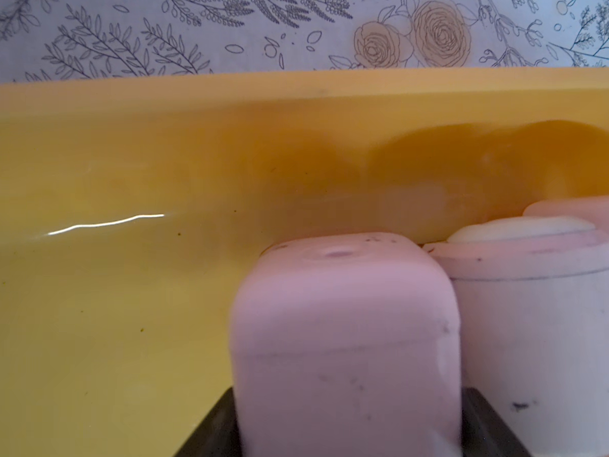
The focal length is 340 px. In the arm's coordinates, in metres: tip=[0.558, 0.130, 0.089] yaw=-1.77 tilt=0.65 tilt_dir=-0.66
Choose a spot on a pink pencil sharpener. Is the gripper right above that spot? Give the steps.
Pink pencil sharpener: pixel (348, 339)
Where the gripper would land: (348, 412)
Error right in the image ~ -0.009 m
Error up in the image ~ 0.025 m
Image right, in the arm's axes = (cos(yaw), sin(yaw)) = (cos(-1.77), sin(-1.77)) = (-0.198, -0.980)
Image up, in the arm's axes = (-sin(yaw), cos(yaw)) = (0.980, -0.198)
Move = error right * image right + error up * image up = -0.009 * (-0.198, -0.980) + 0.025 * (0.980, -0.198) = (0.026, 0.004) m
Goal = tip + move = (0.558, 0.130) + (0.026, 0.004) = (0.584, 0.134) m
Distance to move = sqrt(0.026**2 + 0.004**2) = 0.026 m
Lined up (within 0.02 m)? 0.026 >= 0.02, so no
